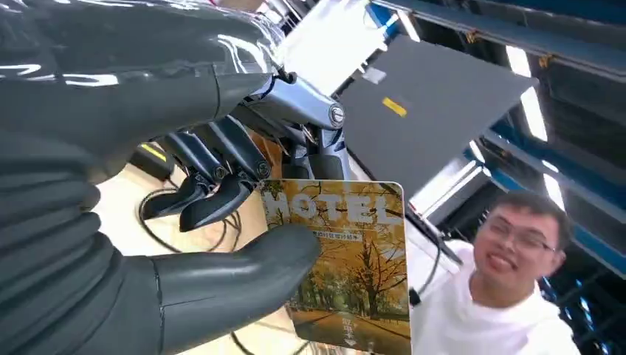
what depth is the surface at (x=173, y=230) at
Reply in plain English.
Looking through the camera, the surface at (x=173, y=230) is about 16.8 in away.

